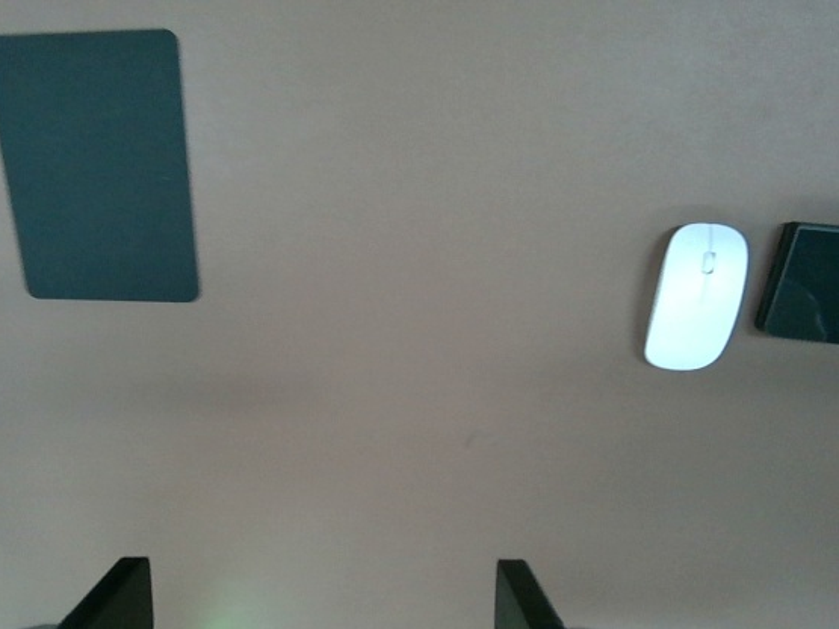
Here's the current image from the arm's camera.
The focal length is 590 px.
To keep away from the phone, should the gripper head left or head right? Format: JSON
Answer: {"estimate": "left"}
Answer right or left: which side of the mouse is the gripper on in the image? Format: JSON
Answer: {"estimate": "left"}
